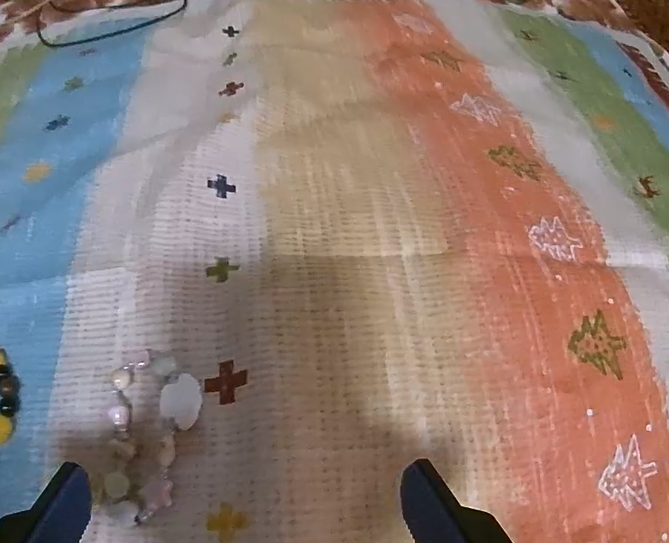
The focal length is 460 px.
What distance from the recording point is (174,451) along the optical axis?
163 millimetres

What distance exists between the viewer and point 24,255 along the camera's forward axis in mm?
219

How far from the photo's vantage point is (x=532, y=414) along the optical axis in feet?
0.610

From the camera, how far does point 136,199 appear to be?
0.241m

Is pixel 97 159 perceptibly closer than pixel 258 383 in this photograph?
No

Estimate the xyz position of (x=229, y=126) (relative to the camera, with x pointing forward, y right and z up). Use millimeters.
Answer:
(278, -63, 95)

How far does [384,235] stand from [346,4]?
0.355 metres

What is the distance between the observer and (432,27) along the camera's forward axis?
1.399ft

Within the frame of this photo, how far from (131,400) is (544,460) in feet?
0.601

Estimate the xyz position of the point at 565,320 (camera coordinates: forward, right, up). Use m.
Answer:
(0.218, 0.122, -0.020)

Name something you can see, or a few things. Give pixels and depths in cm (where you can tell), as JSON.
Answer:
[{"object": "pale beaded bracelet", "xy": [148, 436]}, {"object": "striped cloth", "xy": [330, 225], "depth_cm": 23.8}]

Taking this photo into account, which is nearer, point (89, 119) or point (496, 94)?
point (89, 119)

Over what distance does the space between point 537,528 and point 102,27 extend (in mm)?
585

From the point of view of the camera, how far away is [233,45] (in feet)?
1.207

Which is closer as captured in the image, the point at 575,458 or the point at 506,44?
the point at 575,458

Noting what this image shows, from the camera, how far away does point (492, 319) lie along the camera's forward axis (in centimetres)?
21.2

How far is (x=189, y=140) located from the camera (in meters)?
0.271

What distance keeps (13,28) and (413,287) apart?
0.630 metres
